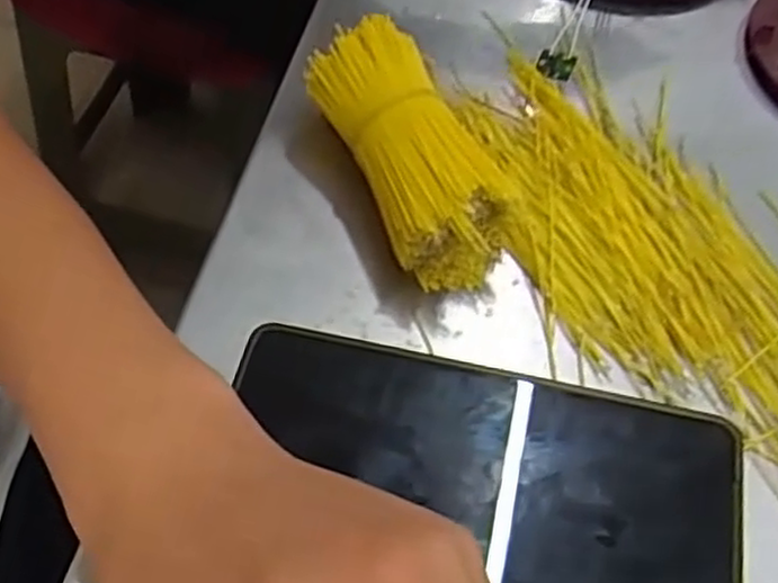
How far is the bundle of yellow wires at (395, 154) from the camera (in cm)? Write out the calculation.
Edges: (343, 28), (479, 289)
Real size ≈ 11.1 cm
Size in the image = sqrt((479 - 343)^2 + (289 - 28)^2) = 294 px
Focal length ≈ 820 px
Depth = focal length * real size / size in the image = 820 * 11.1 / 294 = 31.0 cm
